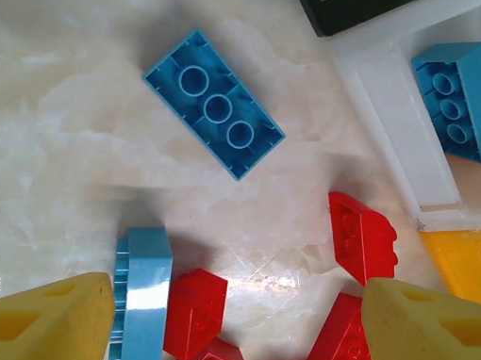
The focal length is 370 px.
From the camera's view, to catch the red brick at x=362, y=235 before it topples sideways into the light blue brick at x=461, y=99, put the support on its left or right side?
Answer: right
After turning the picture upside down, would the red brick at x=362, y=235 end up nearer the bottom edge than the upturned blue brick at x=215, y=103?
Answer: no
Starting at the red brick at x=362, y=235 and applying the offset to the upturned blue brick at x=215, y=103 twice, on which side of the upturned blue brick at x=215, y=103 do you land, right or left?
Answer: left
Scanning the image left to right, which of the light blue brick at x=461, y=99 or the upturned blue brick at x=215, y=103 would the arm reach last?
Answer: the light blue brick
